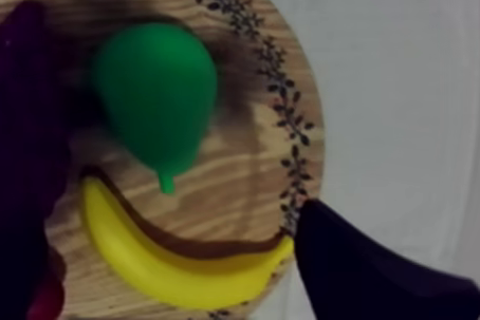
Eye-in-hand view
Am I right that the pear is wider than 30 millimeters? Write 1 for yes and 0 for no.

1

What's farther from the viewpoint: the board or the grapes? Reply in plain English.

The board, it's more distant.

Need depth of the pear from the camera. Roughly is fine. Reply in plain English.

Its depth is about 193 millimeters.

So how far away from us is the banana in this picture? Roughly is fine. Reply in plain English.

Estimated at 240 millimeters.

